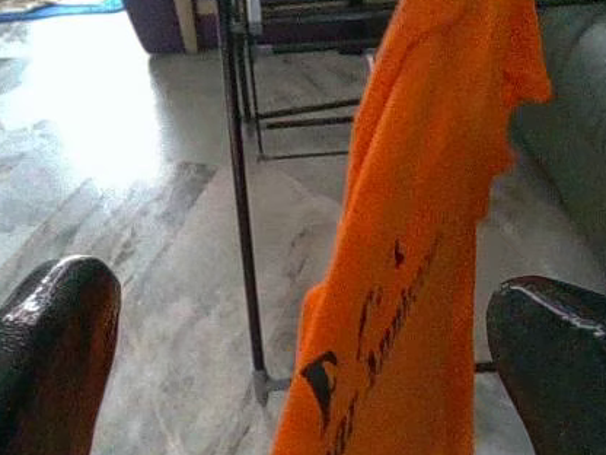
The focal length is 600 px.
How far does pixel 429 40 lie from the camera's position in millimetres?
210

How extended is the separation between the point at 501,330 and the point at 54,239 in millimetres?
1173

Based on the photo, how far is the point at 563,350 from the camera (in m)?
0.08

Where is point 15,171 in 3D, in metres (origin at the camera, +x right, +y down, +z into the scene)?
(-0.660, -0.129, 1.319)

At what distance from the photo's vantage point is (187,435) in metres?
0.83

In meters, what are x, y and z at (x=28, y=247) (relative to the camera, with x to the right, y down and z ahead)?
(-0.543, 0.038, 1.133)

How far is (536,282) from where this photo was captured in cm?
9.1

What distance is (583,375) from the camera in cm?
7.4

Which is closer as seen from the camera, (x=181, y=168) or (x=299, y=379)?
(x=299, y=379)

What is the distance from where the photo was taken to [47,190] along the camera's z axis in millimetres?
1264

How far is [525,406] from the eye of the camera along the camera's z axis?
89 mm

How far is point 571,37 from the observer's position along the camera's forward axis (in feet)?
3.21

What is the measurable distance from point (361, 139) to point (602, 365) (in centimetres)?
15.4

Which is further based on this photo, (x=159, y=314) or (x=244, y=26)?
(x=159, y=314)

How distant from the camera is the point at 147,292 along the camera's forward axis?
3.398ft

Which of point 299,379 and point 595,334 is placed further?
point 299,379

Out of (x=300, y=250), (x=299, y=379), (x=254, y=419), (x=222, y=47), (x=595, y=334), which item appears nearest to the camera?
(x=595, y=334)

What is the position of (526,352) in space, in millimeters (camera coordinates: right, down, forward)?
(33, 18, 88)

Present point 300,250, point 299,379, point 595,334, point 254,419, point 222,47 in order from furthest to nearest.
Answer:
point 300,250, point 254,419, point 222,47, point 299,379, point 595,334

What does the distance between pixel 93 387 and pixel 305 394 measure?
102mm

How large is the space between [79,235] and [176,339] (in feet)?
1.15

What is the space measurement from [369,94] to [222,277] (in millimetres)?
872

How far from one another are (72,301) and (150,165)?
128.5cm
